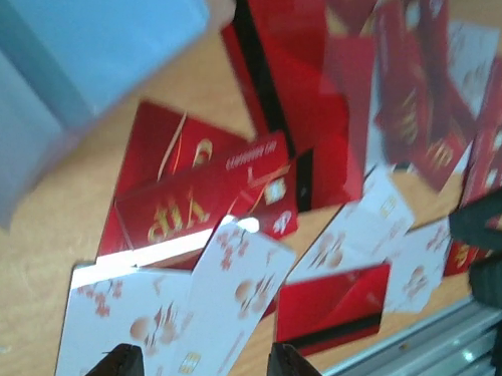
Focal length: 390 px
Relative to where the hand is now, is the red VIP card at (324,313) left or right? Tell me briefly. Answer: Right, that's it.
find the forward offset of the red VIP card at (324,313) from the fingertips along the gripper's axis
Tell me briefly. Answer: 12.1 centimetres more.
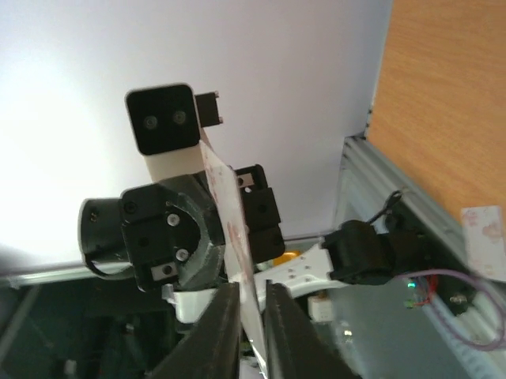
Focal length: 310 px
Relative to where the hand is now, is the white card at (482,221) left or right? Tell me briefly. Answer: Right, that's it.
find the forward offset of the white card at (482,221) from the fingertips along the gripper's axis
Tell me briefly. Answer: 24.4 centimetres more.
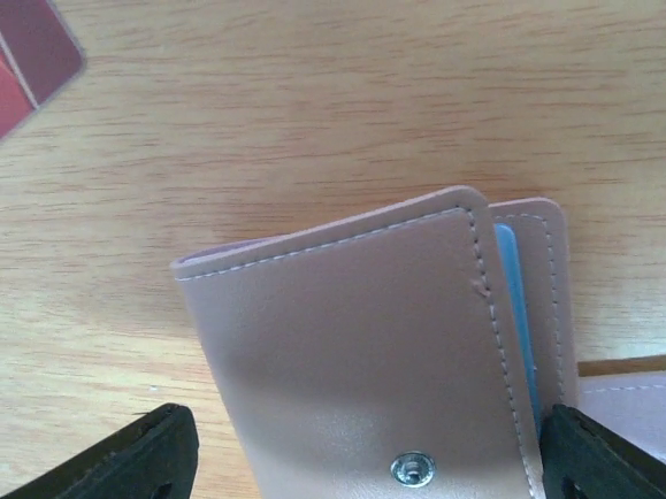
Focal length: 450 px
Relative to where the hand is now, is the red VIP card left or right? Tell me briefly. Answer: Left, that's it.
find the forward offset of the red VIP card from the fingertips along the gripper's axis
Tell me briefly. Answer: 4.3 centimetres more.
